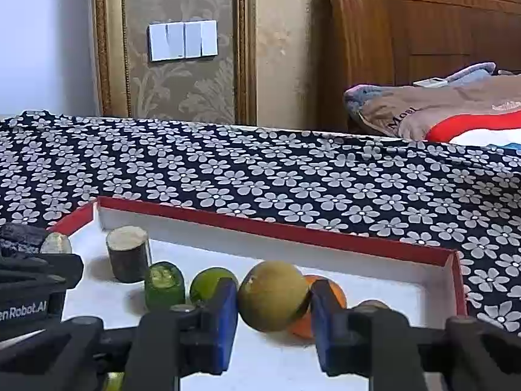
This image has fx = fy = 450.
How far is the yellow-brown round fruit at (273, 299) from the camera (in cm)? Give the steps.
Actual span ≈ 2.3 cm
Edge pixels: (273, 260), (273, 332)
Span in pixels = 332 - 260 = 72 px
Depth = focal length · actual span / span in pixels = 450 · 2.3 / 72 = 14.4 cm
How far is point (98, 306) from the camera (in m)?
0.310
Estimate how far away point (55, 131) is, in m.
0.671
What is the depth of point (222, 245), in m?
0.372
